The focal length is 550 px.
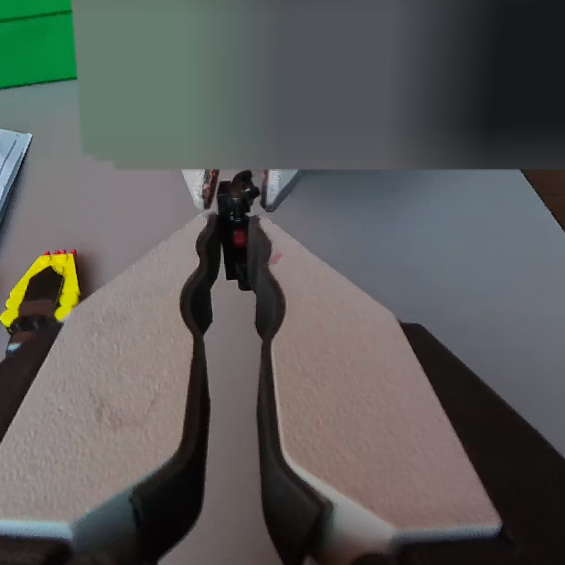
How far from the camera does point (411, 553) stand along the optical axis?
0.211 feet

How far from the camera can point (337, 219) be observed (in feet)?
0.92

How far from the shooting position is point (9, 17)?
35.8 centimetres

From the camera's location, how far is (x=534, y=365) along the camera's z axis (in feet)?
0.71

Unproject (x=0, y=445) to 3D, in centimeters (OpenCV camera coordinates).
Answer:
(-3.8, 2.2, 7.1)

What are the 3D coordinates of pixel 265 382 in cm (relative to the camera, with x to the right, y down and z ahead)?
(-0.3, 1.6, 8.6)

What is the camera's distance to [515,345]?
22.4cm

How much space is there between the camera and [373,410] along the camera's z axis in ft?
0.27

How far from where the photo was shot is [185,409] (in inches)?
3.08

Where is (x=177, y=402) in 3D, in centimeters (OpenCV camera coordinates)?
(-1.6, 1.7, 7.9)

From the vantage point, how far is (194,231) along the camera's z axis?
0.12 m

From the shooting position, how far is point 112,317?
0.09 metres
